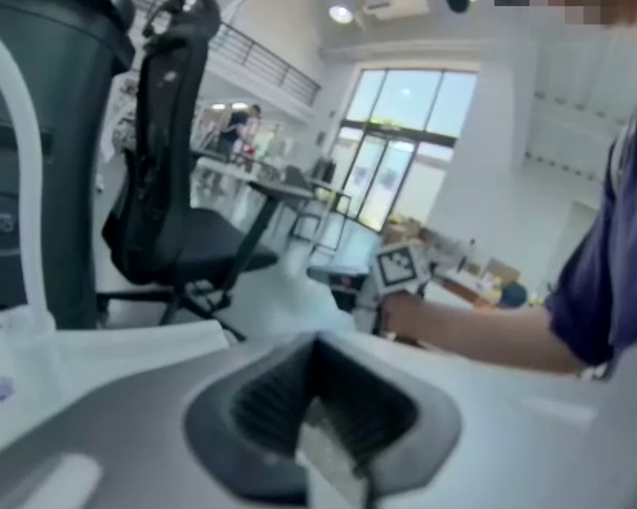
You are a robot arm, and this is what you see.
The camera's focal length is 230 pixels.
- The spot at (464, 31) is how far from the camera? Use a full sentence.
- Seen from the camera, the spot at (464, 31) lies at a depth of 106 inches.
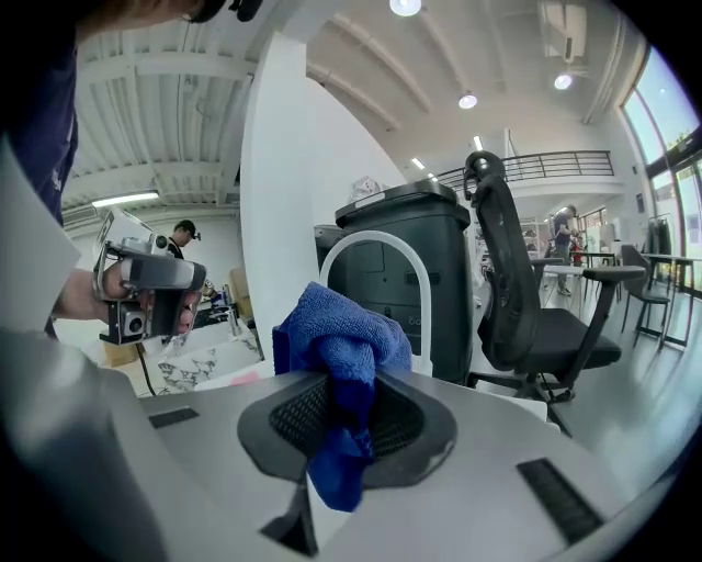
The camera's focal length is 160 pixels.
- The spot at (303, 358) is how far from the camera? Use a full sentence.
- Seen from the camera, the spot at (303, 358) lies at a depth of 4 inches.
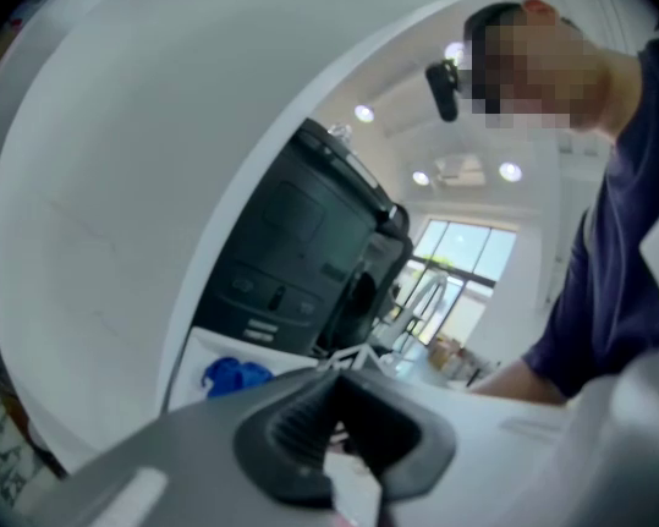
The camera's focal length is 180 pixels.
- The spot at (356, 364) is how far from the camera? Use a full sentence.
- Seen from the camera, the spot at (356, 364) lies at a depth of 7 inches.
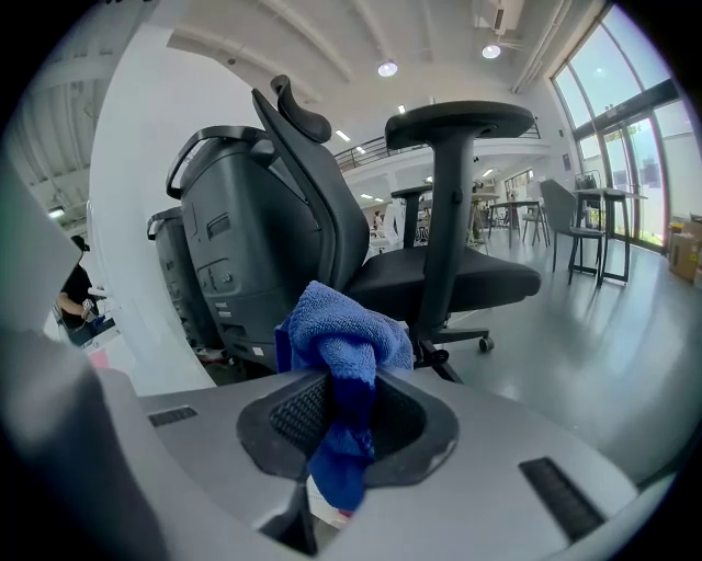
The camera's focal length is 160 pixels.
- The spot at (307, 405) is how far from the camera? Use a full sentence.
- Seen from the camera, the spot at (307, 405) lies at a depth of 3 inches.
